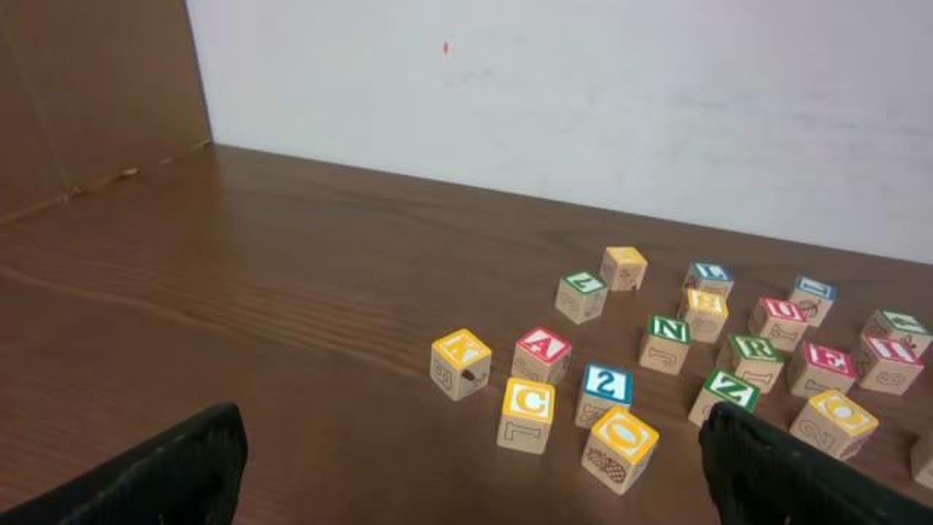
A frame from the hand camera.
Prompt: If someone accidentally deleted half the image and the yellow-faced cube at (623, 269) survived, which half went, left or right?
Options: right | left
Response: left

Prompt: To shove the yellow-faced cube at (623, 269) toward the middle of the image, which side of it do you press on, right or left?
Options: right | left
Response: right

